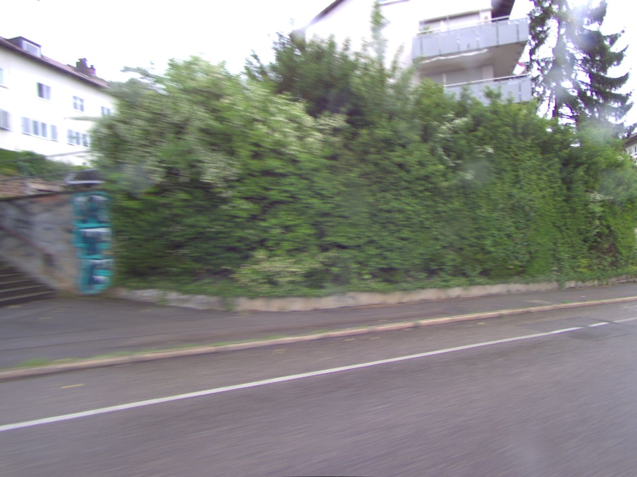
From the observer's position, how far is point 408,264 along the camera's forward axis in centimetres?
1012

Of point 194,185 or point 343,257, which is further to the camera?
point 343,257

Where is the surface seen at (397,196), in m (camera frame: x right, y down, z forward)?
(2.04, -1.05, 10.09)

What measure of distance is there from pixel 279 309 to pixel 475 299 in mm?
5557

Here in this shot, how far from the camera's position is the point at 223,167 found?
8472 millimetres

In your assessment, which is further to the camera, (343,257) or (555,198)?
(555,198)

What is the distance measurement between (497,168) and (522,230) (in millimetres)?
2086

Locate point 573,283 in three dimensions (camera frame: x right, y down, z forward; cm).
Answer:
(934, 158, 1404)

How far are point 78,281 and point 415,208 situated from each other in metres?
8.52

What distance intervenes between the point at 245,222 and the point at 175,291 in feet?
7.07

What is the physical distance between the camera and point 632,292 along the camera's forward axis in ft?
40.2

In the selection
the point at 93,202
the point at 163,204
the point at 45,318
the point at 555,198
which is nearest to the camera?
the point at 45,318

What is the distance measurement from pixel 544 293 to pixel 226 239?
9605mm

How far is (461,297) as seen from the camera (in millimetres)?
10654

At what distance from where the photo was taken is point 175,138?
8535 millimetres

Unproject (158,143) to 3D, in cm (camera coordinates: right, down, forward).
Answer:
(-339, -194, 843)

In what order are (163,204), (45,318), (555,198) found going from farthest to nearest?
(555,198) > (163,204) > (45,318)

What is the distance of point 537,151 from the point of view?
13.5 m

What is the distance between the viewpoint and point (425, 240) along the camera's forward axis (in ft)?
34.3

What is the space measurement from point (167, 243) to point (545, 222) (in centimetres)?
1191

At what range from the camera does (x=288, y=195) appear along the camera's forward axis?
9.03m

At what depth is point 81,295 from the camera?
9.54 meters

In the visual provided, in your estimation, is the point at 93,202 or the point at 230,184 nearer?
the point at 230,184
